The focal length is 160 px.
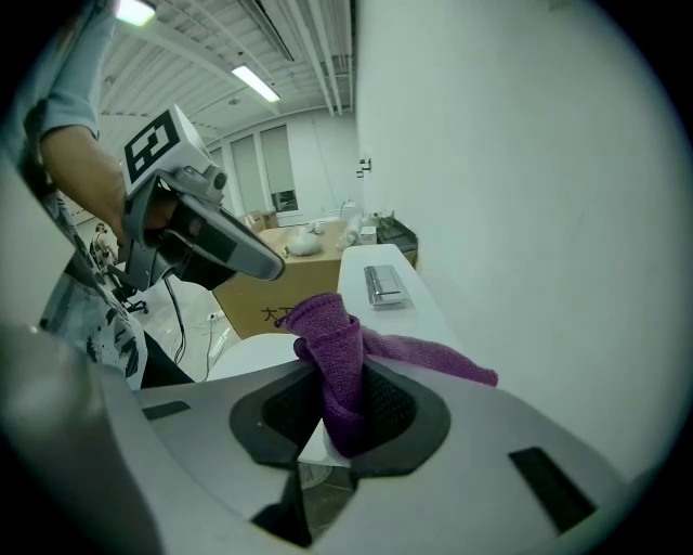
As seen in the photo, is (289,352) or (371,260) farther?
(289,352)

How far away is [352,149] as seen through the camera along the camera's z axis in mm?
3082

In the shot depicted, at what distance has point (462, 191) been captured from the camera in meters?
0.23

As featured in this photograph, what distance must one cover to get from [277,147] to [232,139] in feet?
4.36

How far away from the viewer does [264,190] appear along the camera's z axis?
11.832ft

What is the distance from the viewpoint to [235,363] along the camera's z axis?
0.43 m

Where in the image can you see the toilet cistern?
[420,312]

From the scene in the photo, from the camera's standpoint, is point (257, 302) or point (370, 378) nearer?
point (370, 378)

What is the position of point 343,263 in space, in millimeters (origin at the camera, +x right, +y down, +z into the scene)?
(1, -17, 308)

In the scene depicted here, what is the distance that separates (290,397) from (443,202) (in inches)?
15.82

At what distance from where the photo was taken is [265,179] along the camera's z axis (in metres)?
3.49

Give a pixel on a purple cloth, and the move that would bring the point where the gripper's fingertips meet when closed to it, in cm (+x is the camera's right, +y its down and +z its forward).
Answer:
[334,341], offset (0.2, -1.4, -1.8)

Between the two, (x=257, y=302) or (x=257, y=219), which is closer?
(x=257, y=302)

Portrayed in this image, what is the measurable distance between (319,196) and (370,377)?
4042 mm

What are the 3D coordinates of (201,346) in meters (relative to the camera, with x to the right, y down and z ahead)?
(-1.070, 0.556, 0.947)

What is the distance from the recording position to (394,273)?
0.23 metres

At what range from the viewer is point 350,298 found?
8.34 inches

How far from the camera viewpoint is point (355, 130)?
9.423 feet

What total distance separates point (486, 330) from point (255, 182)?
15.672 feet
